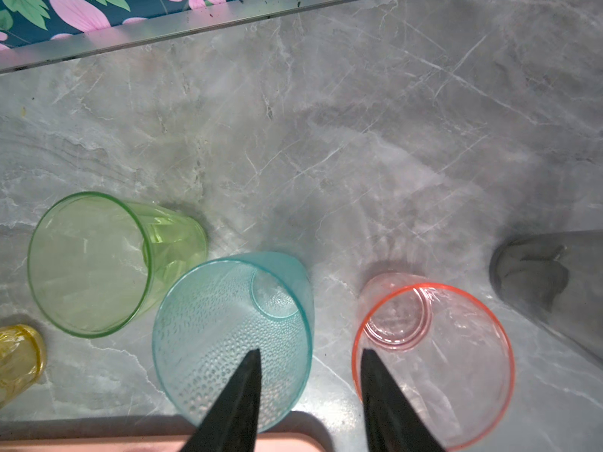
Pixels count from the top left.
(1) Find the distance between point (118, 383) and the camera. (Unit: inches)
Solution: ~10.2 in
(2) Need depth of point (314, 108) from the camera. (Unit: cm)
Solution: ~23.2 cm
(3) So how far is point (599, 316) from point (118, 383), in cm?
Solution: ~36.6 cm
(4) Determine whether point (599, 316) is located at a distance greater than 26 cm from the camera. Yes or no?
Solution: no
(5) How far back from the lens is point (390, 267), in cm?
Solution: ~22.6 cm
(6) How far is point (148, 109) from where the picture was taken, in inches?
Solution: ~9.9 in
